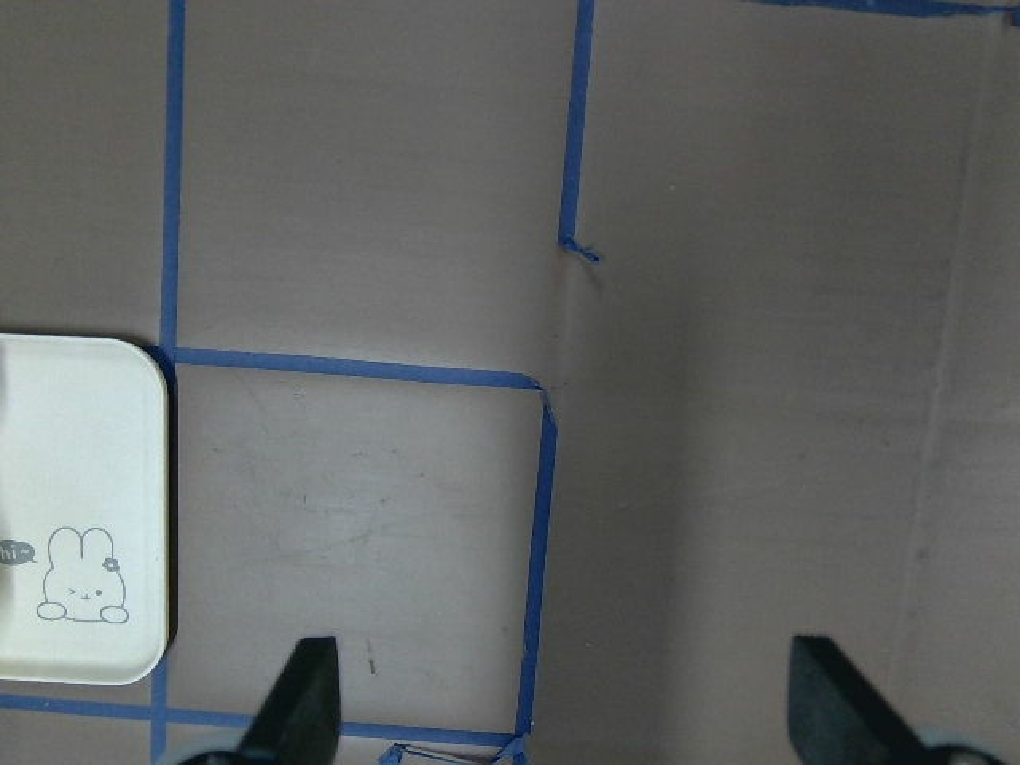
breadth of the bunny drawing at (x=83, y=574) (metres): 0.047
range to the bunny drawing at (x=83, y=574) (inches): 18.6
